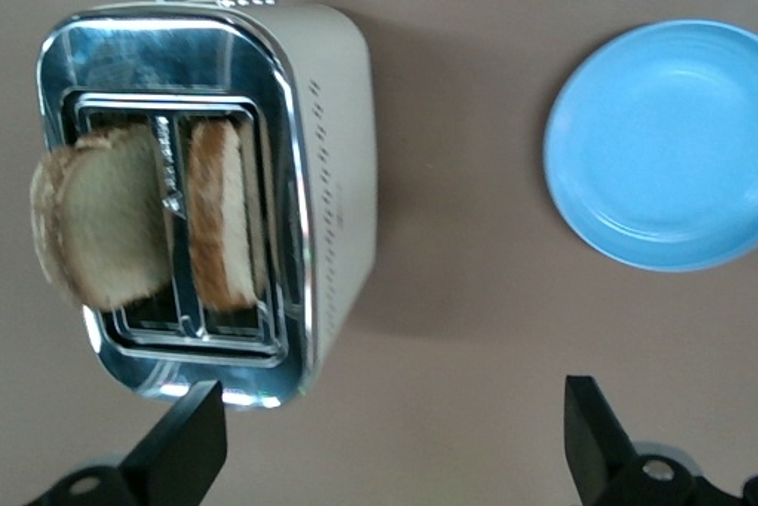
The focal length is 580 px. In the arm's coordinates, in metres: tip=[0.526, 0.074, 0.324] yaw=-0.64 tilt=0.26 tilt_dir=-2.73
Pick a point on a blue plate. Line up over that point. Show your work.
Blue plate: at (683, 134)
Where the gripper would land: (474, 127)
Gap right in the image: about 0.166 m
Gap up in the image: about -0.001 m
Image right, in the arm's axes = (cos(yaw), sin(yaw)) = (cos(-0.64), sin(-0.64)) = (0.802, -0.597)
Image up, in the arm's axes = (-sin(yaw), cos(yaw)) = (0.597, 0.802)
Move = gap right * image right + gap up * image up = 0.166 * (0.802, -0.597) + (-0.001) * (0.597, 0.802) = (0.133, -0.100) m
New position = tip + move = (0.526, 0.074) + (0.133, -0.100) = (0.659, -0.026) m
Distance to move = sqrt(0.133^2 + (-0.100)^2) = 0.166 m
Lined up before moving (within 0.02 m)? 0.166 >= 0.02, so no
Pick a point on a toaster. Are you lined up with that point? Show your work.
Toaster: at (279, 70)
Where the gripper would land: (474, 127)
Gap right in the image: about -0.090 m
Gap up in the image: about 0.070 m
Image right, in the arm's axes = (cos(yaw), sin(yaw)) = (cos(-0.64), sin(-0.64)) = (0.802, -0.597)
Image up, in the arm's axes = (-sin(yaw), cos(yaw)) = (0.597, 0.802)
Move = gap right * image right + gap up * image up = -0.090 * (0.802, -0.597) + 0.070 * (0.597, 0.802) = (-0.030, 0.110) m
New position = tip + move = (0.526, 0.074) + (-0.030, 0.110) = (0.496, 0.184) m
Distance to move = sqrt((-0.030)^2 + 0.110^2) = 0.114 m
Lined up (within 0.02 m)? 0.114 >= 0.02, so no
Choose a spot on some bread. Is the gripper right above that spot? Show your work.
Bread: at (98, 230)
Where the gripper would land: (474, 127)
Gap right in the image: about -0.189 m
Gap up in the image: about -0.011 m
Image right, in the arm's axes = (cos(yaw), sin(yaw)) = (cos(-0.64), sin(-0.64)) = (0.802, -0.597)
Image up, in the arm's axes = (-sin(yaw), cos(yaw)) = (0.597, 0.802)
Move = gap right * image right + gap up * image up = -0.189 * (0.802, -0.597) + (-0.011) * (0.597, 0.802) = (-0.158, 0.104) m
New position = tip + move = (0.526, 0.074) + (-0.158, 0.104) = (0.368, 0.178) m
Distance to move = sqrt((-0.158)^2 + 0.104^2) = 0.189 m
Lined up (within 0.02 m)? 0.189 >= 0.02, so no
